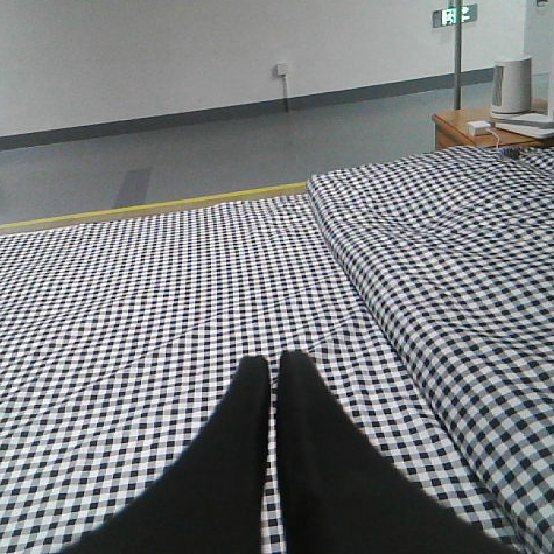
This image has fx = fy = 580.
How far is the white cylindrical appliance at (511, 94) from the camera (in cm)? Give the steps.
Real size ≈ 17.3 cm
Edges: (511, 60), (511, 114)
Size in pixels = 114 − 60 = 54 px
Depth = focal length × real size ÷ size in pixels = 580 × 17.3 ÷ 54 = 185.8 cm
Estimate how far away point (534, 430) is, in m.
0.59
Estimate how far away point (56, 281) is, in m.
1.22
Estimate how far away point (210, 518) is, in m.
0.06
